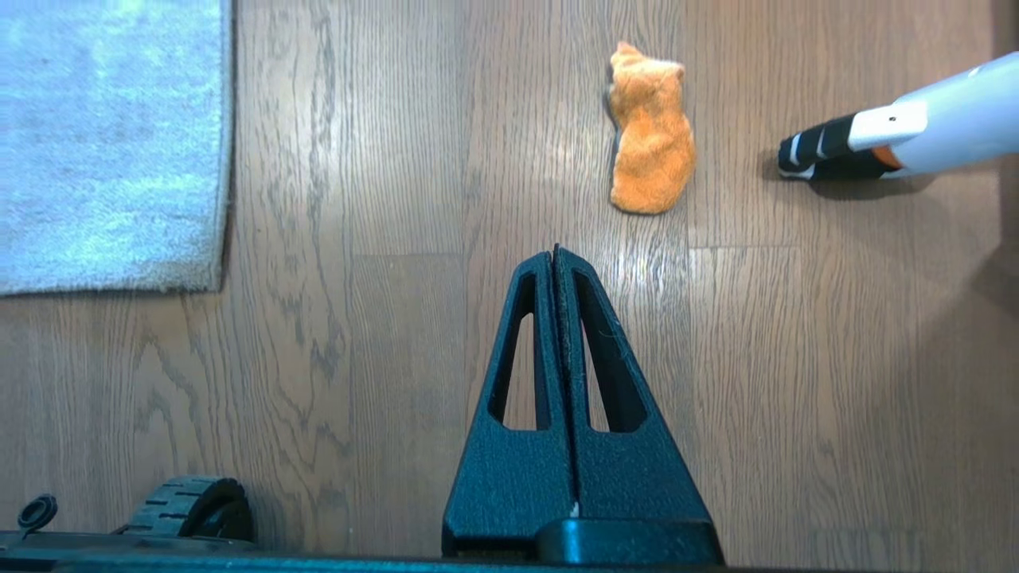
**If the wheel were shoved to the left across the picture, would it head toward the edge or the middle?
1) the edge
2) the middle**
1)

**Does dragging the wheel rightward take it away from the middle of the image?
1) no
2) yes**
1)

